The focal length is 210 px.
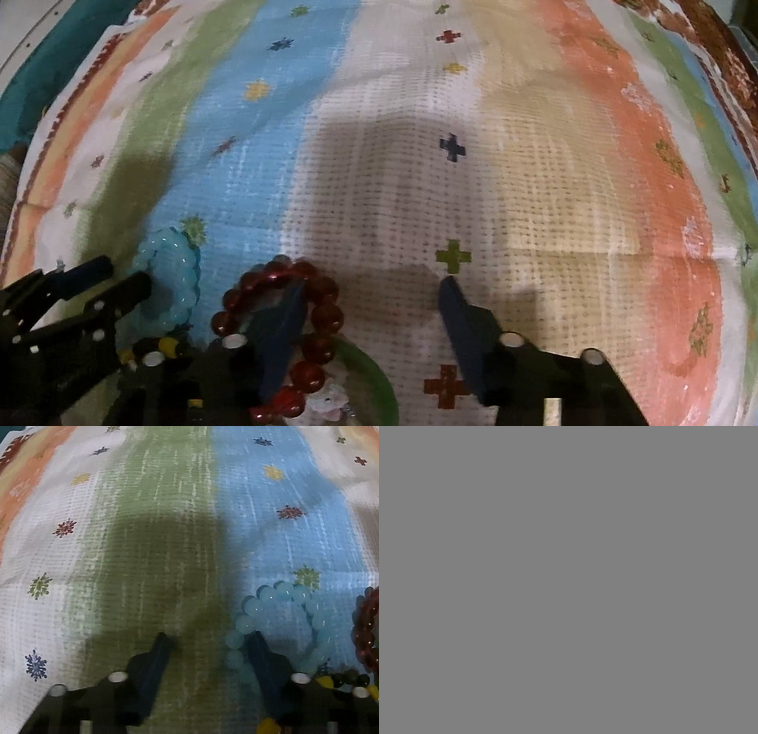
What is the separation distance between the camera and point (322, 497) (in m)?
0.150

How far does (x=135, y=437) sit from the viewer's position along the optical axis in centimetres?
20.9

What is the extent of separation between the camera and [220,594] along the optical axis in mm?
125

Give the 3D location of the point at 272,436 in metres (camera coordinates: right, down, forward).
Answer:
(0.095, -0.175, 0.199)

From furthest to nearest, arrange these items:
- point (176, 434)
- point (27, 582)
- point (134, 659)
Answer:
point (176, 434) → point (27, 582) → point (134, 659)

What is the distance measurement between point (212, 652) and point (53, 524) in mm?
171

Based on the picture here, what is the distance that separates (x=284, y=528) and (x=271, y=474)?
0.066 meters

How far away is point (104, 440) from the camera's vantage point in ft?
0.706

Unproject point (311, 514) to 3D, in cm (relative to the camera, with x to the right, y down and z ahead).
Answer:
(9.5, -5.3, 14.2)

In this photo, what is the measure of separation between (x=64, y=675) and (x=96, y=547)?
0.299 ft

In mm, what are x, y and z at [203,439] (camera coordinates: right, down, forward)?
(12, -153, 195)

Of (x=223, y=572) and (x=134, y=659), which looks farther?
(x=223, y=572)

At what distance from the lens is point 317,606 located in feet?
0.377

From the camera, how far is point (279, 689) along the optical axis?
0.068 metres

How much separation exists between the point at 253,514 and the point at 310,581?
2.53 inches

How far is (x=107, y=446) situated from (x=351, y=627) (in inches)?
11.77

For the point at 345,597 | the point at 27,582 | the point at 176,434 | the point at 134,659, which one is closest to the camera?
the point at 134,659

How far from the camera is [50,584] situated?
13.3 cm

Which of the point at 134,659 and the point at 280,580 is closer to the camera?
the point at 134,659

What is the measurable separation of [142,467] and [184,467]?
4.1 cm

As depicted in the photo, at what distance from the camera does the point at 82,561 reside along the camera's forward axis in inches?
5.52

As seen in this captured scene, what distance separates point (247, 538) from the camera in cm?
13.9

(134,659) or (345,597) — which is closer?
(134,659)
